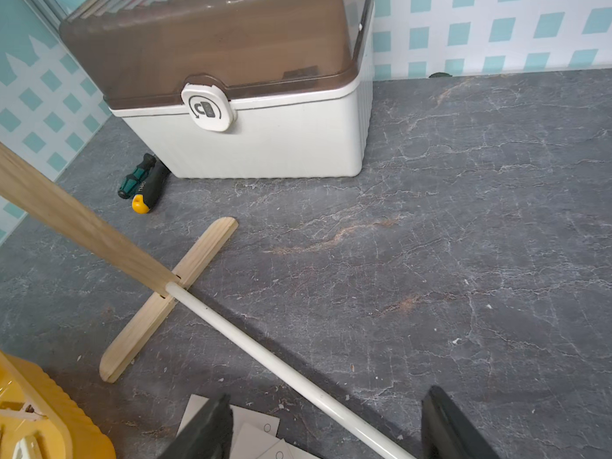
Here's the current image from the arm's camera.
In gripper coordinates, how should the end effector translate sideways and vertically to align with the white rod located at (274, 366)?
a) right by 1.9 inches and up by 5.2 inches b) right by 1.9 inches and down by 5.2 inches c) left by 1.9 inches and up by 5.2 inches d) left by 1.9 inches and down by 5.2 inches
d) left by 1.9 inches and down by 5.2 inches
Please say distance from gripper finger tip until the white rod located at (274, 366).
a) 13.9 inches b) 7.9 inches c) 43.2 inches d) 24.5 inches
b) 7.9 inches
